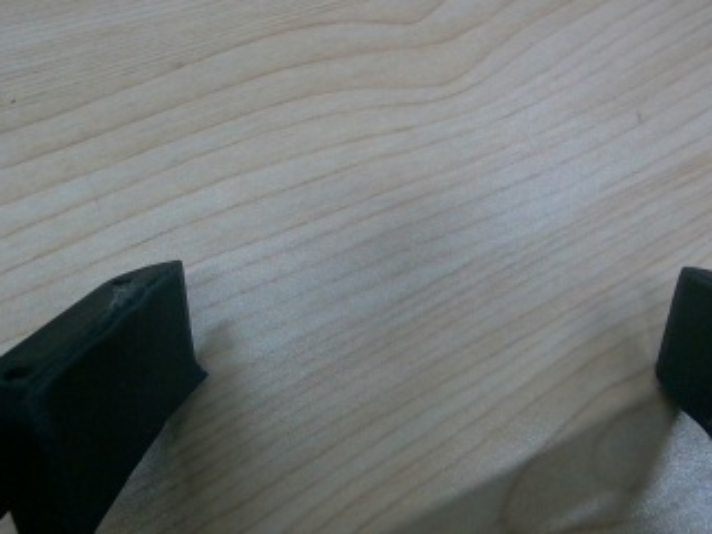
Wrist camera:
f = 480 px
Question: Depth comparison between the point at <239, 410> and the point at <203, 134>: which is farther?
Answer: the point at <203, 134>

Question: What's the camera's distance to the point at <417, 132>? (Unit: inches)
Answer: 4.7in

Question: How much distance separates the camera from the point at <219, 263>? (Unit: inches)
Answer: 4.2in

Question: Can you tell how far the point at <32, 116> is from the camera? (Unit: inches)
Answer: 5.0in

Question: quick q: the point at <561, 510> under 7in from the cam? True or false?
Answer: true

